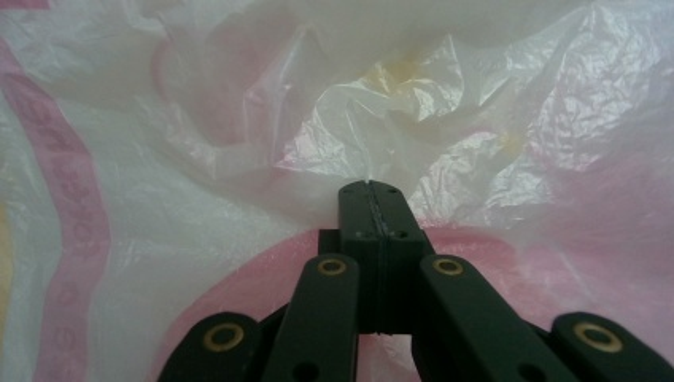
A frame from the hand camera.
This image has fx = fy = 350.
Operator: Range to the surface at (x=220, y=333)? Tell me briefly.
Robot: 5.8 cm, roughly.
